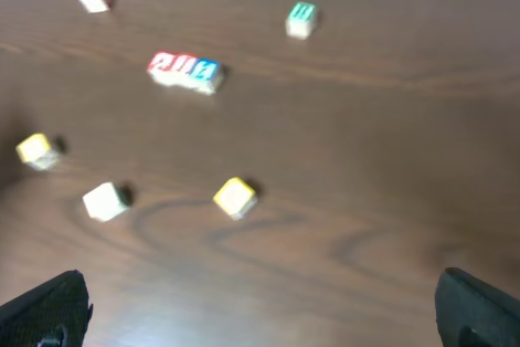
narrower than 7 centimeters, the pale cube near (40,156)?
Yes
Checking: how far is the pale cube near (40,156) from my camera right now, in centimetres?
44.9 centimeters
